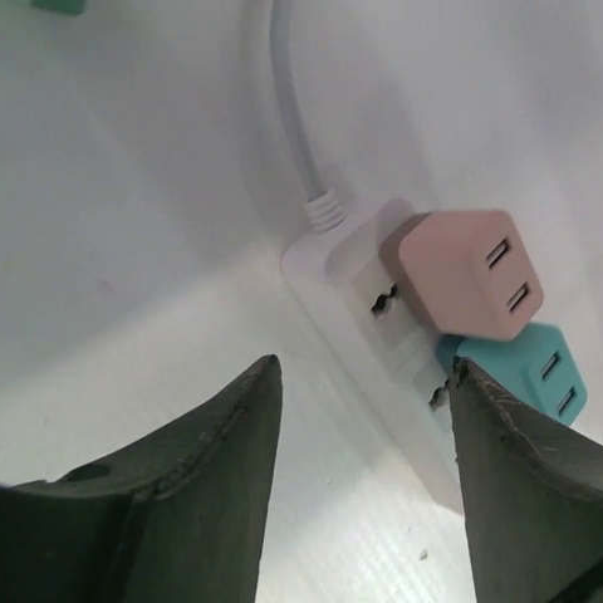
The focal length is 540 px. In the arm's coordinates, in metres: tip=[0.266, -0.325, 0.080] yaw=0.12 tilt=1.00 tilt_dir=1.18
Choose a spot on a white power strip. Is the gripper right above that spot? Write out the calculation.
White power strip: at (336, 277)
Where the gripper would land: (255, 342)
Error right in the image ~ 0.017 m
Error up in the image ~ 0.024 m
Image right, in the arm's axes = (cos(yaw), sin(yaw)) = (cos(0.12), sin(0.12)) = (0.993, 0.120)
Image up, in the arm's axes = (-sin(yaw), cos(yaw)) = (-0.120, 0.993)
Move = error right * image right + error up * image up = 0.017 * (0.993, 0.120) + 0.024 * (-0.120, 0.993) = (0.014, 0.026) m
Goal = tip + move = (0.266, -0.325) + (0.014, 0.026) = (0.280, -0.299) m
Length of the move = sqrt(0.014**2 + 0.026**2) = 0.030 m
Lined up (within 0.02 m)? 0.030 >= 0.02, so no
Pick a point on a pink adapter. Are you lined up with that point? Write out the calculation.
Pink adapter: at (455, 258)
Where the gripper would land: (255, 342)
Error right in the image ~ 0.034 m
Error up in the image ~ 0.030 m
Image right, in the arm's axes = (cos(yaw), sin(yaw)) = (cos(0.12), sin(0.12)) = (0.993, 0.120)
Image up, in the arm's axes = (-sin(yaw), cos(yaw)) = (-0.120, 0.993)
Move = error right * image right + error up * image up = 0.034 * (0.993, 0.120) + 0.030 * (-0.120, 0.993) = (0.030, 0.034) m
Goal = tip + move = (0.266, -0.325) + (0.030, 0.034) = (0.296, -0.291) m
Length of the move = sqrt(0.030**2 + 0.034**2) = 0.045 m
Lined up (within 0.02 m)? 0.045 >= 0.02, so no
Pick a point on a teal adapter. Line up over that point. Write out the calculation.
Teal adapter: at (529, 363)
Where the gripper would land: (255, 342)
Error right in the image ~ 0.067 m
Error up in the image ~ -0.006 m
Image right, in the arm's axes = (cos(yaw), sin(yaw)) = (cos(0.12), sin(0.12)) = (0.993, 0.120)
Image up, in the arm's axes = (-sin(yaw), cos(yaw)) = (-0.120, 0.993)
Move = error right * image right + error up * image up = 0.067 * (0.993, 0.120) + (-0.006) * (-0.120, 0.993) = (0.067, 0.002) m
Goal = tip + move = (0.266, -0.325) + (0.067, 0.002) = (0.333, -0.323) m
Length of the move = sqrt(0.067**2 + 0.002**2) = 0.067 m
Lined up before the move (within 0.02 m)? 0.067 >= 0.02, so no
